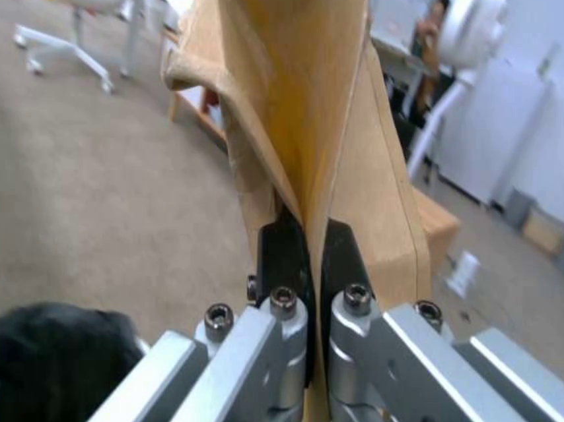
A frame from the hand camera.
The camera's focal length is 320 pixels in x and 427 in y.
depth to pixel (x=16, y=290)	77 centimeters.
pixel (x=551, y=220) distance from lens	304 centimeters.
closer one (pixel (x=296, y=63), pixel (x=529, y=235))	Pixel (x=296, y=63).
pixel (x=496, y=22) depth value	142 centimeters.
